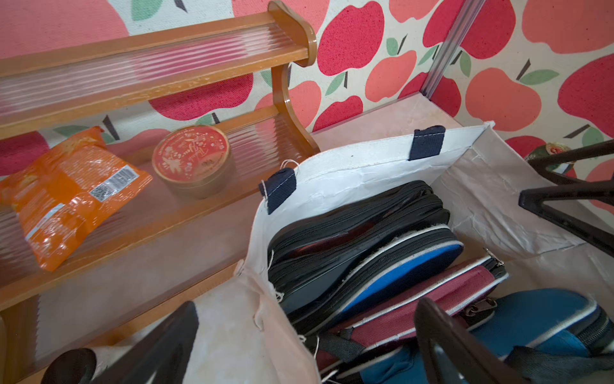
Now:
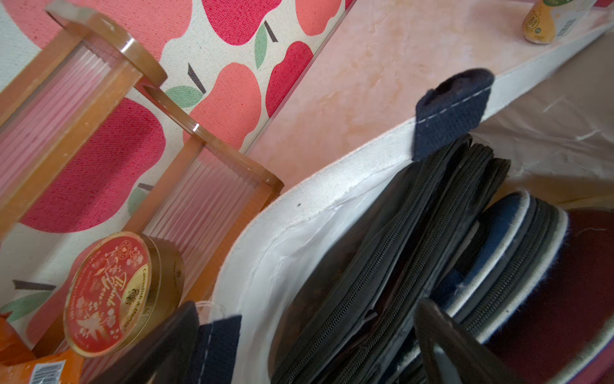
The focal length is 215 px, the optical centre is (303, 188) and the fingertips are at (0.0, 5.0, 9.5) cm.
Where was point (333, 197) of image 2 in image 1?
[369, 161]
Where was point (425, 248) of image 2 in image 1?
[387, 220]
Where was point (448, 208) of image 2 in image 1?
[407, 209]
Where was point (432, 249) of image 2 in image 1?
[391, 221]
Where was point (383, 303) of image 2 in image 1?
[353, 233]
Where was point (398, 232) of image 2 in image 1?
[378, 206]
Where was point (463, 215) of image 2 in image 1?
[414, 216]
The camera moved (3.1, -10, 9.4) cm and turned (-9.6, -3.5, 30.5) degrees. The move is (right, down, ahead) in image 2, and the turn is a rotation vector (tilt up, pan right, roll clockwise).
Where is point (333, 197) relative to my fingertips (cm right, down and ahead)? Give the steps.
Same point in image 1: (369, 161)
Lens distortion: small
Corrected for the turn = (369, 161) rotated by (9.6, 3.5, -30.5) degrees = (352, 88)
Shift in y = 88 - 197 = -109 px
Pixels from centre = 88 - 188 = -100 px
Depth = (focal length * move down - pixels from centre * move ahead) / shift = (215 * (-10) - (-100) * 9.4) / (-109) = (-2150 - (-940)) / (-109) = -1210 / (-109) = 11.1 cm
Right of the camera = (x - centre x) * depth / focal length = (333 - 303) * 11.1 / 215 = 1.5 cm
Down from the camera = (y - centre y) * depth / focal length = (197 - 188) * 11.1 / 215 = 0.5 cm
From the fingertips = (right, down, depth) - fingertips = (1.5, 0.5, 11.1) - (0.0, 5.0, 9.5) = (1.5, -4.5, 1.6) cm
Between the fingers? no
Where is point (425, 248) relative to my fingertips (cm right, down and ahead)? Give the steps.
Same point in image 1: (387, 220)
Lens distortion: small
Corrected for the turn = (387, 220) rotated by (9.6, 3.5, -30.5) degrees = (398, 134)
Shift in y = 134 - 248 = -114 px
Pixels from centre = 134 - 188 = -54 px
Depth = (focal length * move down - pixels from centre * move ahead) / shift = (215 * (-10) - (-54) * 9.4) / (-114) = (-2150 - (-507.6)) / (-114) = -1642.4 / (-114) = 14.4 cm
Right of the camera ~ 8.2 cm
Down from the camera ~ 3.8 cm
From the fingertips = (right, down, depth) - fingertips = (8.2, 3.8, 14.4) - (0.0, 5.0, 9.5) = (8.2, -1.2, 4.9) cm
Between the fingers? no
